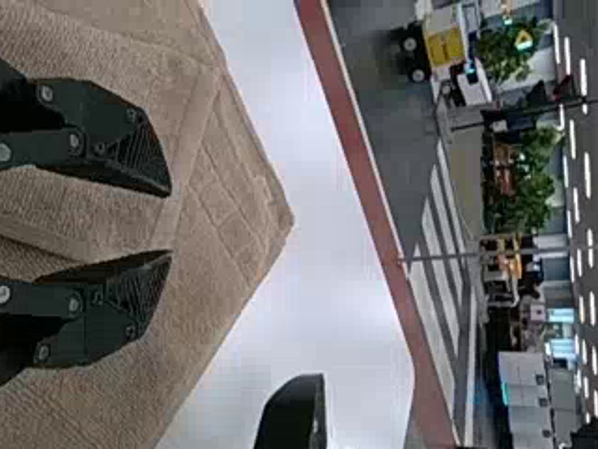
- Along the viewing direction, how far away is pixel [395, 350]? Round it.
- 0.7 m
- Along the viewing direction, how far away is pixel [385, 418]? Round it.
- 0.6 m
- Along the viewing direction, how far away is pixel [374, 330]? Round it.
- 0.6 m
